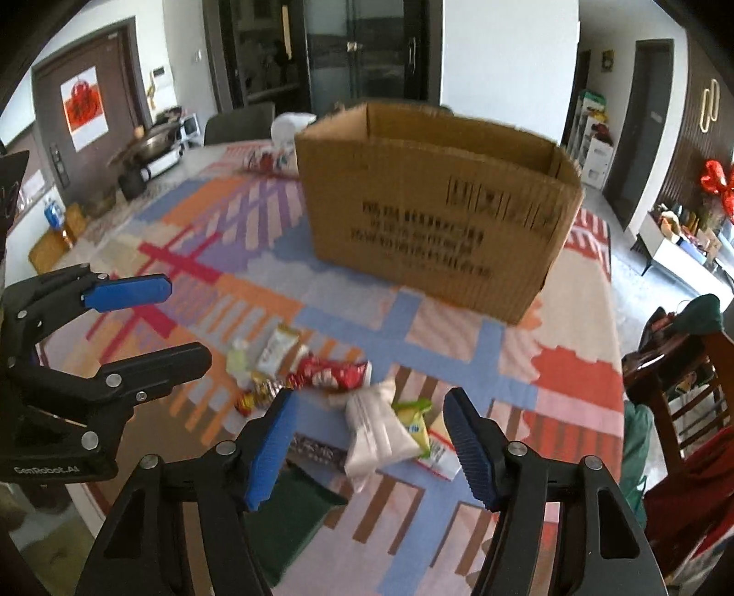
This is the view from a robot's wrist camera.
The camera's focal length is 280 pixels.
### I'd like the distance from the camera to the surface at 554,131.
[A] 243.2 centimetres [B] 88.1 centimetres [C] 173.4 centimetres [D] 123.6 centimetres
B

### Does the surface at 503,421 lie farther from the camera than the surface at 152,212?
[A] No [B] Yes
A

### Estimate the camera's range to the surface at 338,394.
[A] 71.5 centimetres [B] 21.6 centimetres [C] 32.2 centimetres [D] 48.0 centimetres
B

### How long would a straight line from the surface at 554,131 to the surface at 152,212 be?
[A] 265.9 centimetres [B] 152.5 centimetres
B

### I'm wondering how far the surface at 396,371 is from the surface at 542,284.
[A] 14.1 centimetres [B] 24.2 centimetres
A

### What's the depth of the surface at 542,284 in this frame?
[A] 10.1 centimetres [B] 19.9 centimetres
B

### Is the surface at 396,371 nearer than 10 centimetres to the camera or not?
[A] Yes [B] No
B

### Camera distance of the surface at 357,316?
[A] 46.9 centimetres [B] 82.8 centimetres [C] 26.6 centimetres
C

